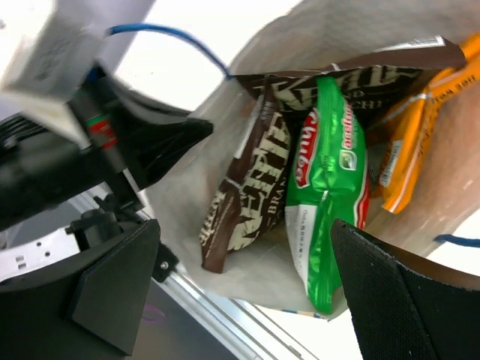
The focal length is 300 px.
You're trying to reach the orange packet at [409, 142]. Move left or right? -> right
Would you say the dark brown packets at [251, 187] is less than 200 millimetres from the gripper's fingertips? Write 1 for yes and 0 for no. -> 1
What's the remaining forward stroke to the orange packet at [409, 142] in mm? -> 76
